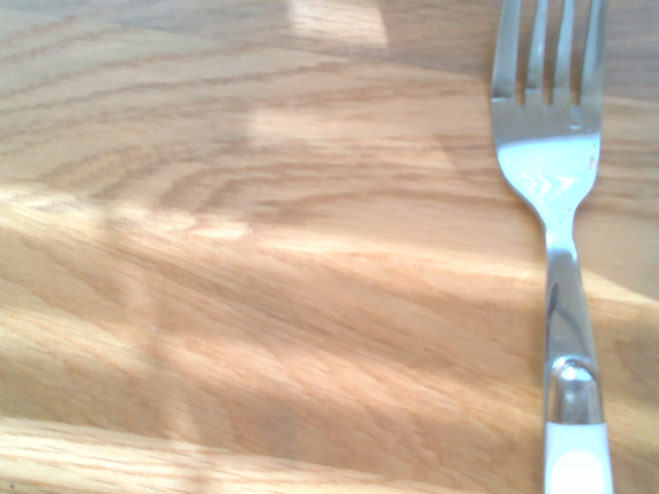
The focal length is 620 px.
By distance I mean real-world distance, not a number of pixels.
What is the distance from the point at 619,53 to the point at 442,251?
6.4 cm

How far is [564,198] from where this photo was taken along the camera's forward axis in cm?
14.8

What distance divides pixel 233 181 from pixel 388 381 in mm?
62

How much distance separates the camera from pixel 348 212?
15.2cm

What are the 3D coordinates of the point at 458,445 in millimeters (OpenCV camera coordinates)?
(31, 49, 150)

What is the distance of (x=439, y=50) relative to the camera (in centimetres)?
15.2

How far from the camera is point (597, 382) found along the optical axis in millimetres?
147

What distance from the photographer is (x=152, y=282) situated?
0.502 feet

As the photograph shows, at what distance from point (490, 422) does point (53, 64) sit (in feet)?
0.45

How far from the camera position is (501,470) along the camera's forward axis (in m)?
0.15

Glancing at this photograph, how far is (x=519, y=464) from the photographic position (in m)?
0.15

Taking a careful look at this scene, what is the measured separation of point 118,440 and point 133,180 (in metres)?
0.06

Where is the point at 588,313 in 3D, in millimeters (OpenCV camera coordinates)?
(61, 17, 149)

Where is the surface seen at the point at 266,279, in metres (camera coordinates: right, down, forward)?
(-0.016, 0.009, 0.152)

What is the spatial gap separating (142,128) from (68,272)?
0.04 meters

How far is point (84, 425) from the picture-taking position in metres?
0.15

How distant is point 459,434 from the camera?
150mm

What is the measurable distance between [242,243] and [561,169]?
3.07 inches
